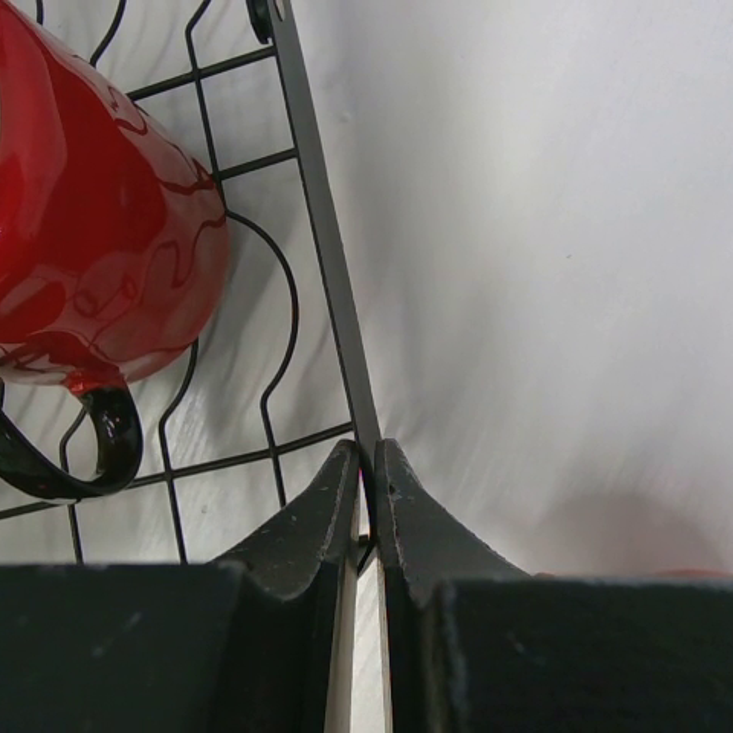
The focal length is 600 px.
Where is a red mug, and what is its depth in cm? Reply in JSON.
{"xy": [63, 235], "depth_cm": 12.0}
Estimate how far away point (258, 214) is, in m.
0.21
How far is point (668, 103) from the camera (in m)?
0.20
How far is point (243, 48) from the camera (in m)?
0.22
